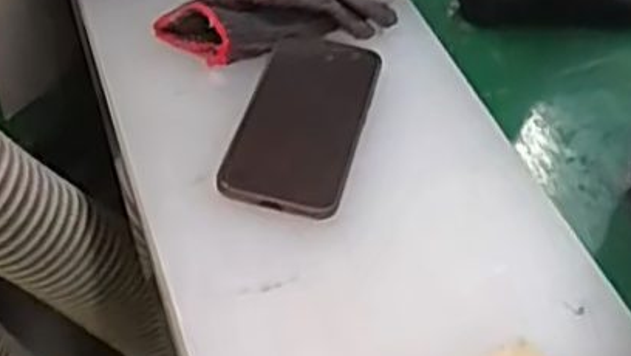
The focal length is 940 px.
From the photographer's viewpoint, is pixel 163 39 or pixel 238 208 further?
pixel 163 39

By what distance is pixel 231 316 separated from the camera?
51.4cm

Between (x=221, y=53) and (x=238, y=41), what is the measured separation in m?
0.02

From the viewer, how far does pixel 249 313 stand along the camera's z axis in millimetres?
517

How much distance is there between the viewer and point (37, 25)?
0.98 metres

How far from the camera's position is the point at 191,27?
25.82 inches

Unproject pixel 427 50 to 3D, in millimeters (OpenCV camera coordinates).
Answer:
(82, -93, 683)

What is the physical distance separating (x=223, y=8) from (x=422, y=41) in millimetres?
150

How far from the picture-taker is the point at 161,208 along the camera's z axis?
0.57 meters

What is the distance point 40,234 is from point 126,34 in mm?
300

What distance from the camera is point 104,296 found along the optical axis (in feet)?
3.29

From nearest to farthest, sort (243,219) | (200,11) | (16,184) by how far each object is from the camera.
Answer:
(243,219) < (200,11) < (16,184)

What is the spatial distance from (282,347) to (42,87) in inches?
25.02

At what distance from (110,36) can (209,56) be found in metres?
0.08

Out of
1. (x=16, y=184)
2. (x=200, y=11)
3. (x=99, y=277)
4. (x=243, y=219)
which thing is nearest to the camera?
(x=243, y=219)

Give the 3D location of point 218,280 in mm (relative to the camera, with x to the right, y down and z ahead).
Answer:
(-54, 57, 527)

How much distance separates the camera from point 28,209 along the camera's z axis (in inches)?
34.33

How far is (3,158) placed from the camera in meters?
0.83

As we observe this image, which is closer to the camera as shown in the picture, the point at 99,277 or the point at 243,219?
the point at 243,219

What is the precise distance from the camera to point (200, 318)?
20.20 inches

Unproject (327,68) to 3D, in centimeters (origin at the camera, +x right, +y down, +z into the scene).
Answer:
(0.8, -7.7, 66.2)

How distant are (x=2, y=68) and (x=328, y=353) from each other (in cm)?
65.3
